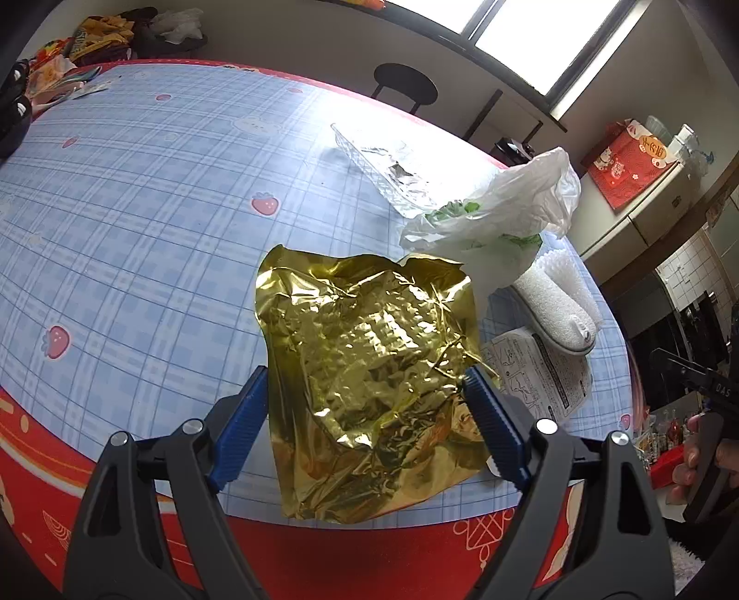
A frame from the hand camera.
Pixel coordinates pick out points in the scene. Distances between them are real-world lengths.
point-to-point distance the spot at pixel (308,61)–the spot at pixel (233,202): 117.0 cm
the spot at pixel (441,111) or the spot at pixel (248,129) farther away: the spot at pixel (441,111)
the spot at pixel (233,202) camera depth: 21.4 cm
